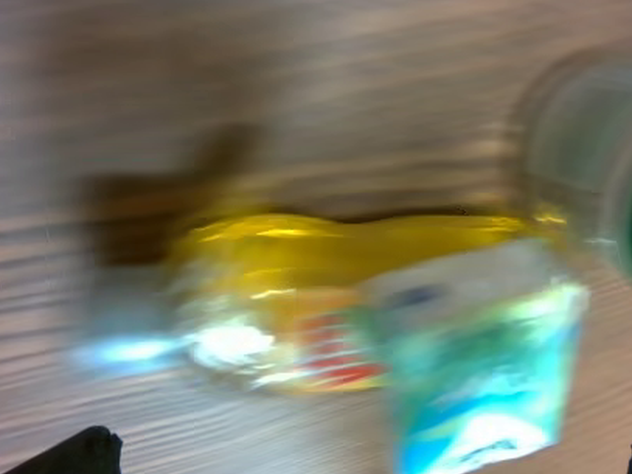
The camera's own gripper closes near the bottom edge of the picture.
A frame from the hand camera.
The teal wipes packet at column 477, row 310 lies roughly 2 inches from the fingertips.
